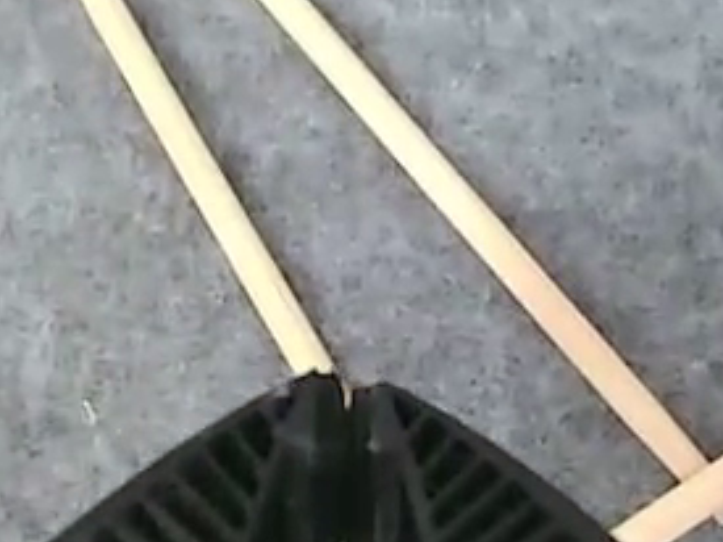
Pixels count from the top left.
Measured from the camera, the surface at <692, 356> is 16.7 cm away.
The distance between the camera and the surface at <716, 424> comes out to 16.6 cm.
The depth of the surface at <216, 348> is 17.9 cm.
